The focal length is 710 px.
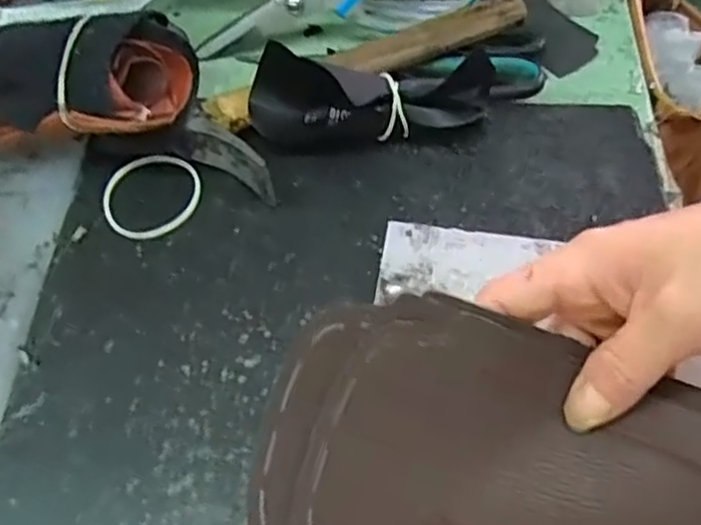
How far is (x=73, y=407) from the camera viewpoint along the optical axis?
30.9 centimetres

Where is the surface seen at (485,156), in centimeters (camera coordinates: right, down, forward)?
(7.2, -5.7, 37.7)

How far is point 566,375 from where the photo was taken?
24.9cm

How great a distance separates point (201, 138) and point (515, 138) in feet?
0.542

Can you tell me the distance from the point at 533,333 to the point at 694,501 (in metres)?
0.077

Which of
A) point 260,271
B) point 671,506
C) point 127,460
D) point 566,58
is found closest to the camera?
point 671,506

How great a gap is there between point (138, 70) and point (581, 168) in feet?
0.756

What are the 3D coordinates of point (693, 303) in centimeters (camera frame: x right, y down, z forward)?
(10.9, 1.3, 22.0)

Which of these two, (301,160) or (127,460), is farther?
(301,160)

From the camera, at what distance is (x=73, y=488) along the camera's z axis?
0.290 m

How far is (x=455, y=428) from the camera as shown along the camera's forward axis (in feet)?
0.795

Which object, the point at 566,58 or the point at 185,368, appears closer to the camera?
the point at 185,368

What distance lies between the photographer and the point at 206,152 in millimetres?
372

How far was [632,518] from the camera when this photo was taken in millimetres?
235

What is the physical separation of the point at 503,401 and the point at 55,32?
0.294m

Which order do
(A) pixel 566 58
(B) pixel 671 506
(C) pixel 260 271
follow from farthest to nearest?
(A) pixel 566 58 → (C) pixel 260 271 → (B) pixel 671 506

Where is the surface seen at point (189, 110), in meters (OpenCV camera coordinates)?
(-0.081, -0.078, 0.371)

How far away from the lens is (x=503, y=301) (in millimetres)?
248

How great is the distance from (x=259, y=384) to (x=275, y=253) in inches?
2.70

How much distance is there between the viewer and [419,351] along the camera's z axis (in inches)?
9.54

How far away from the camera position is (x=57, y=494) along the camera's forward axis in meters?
0.289

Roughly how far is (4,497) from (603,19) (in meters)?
0.439
